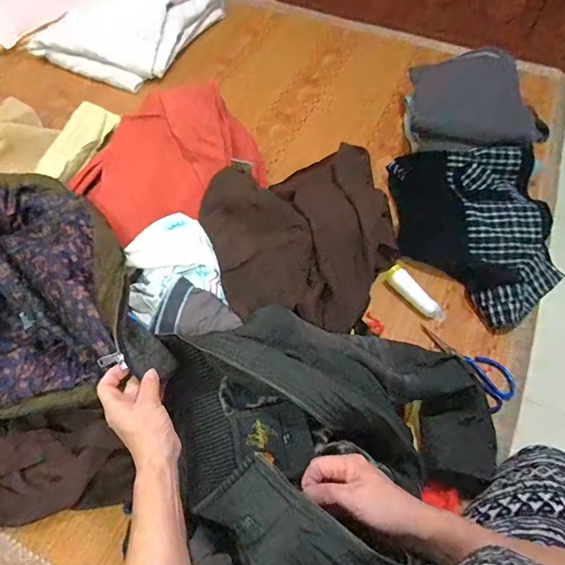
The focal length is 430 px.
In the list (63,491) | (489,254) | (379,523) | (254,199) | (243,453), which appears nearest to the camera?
(379,523)

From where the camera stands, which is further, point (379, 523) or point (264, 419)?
point (264, 419)

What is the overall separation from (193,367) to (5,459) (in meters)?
0.32

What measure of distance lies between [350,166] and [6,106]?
33.07 inches

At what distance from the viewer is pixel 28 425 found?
641mm

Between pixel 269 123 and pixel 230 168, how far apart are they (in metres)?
0.43

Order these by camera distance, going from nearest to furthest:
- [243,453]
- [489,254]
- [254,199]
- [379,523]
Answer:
1. [379,523]
2. [243,453]
3. [254,199]
4. [489,254]

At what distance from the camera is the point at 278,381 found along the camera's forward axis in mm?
543

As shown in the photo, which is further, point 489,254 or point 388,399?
point 489,254

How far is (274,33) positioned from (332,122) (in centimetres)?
47.4

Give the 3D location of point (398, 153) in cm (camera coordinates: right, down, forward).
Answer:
(29.4, -32.5, 114.1)

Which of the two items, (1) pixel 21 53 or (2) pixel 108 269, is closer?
(2) pixel 108 269

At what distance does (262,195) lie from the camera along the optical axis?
0.81 metres

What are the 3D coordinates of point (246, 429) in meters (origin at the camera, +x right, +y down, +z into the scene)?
(-0.047, 0.193, 0.558)

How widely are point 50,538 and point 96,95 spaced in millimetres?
1115

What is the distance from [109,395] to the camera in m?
0.50

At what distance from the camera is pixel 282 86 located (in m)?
1.36

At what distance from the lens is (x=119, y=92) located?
1.23 metres

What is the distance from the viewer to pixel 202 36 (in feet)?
4.82

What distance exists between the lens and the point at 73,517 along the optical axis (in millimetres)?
602

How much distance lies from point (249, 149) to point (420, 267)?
17.71 inches

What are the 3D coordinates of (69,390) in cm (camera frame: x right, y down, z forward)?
(-32.2, 16.4, 63.1)

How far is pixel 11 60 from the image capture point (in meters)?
1.25
